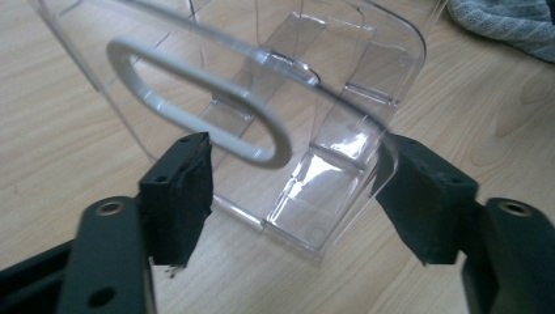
### So which is further, the spot at (314, 157) or the grey cloth at (504, 21)? Tell me briefly.
The grey cloth at (504, 21) is further away.

### What's the camera depth reading for the spot at (403, 81), in centimeters? Tell me briefly.
27.8 centimeters, roughly.

### From the camera, how far is the spot at (533, 94), in centimeters? Tell me briefly.
Maybe 27.3 centimeters.

### Which is closer to the camera if you compare the spot at (432, 85) and the spot at (63, 217)? Tell me briefly.
Should be the spot at (63, 217).

### How far off is the spot at (440, 83) from whoever took this picture, in centimeters? Tell me briefly.
27.8 centimeters or so.

### Give me the depth of the spot at (229, 257). Measure in centimeters. Tell me briefly.
Close to 18.9 centimeters.

### Please compute the straight-line distance between the spot at (432, 85) and the grey cloth at (504, 21). Measure in centimeters. Tell me briefly.
Estimated: 10.9 centimeters.

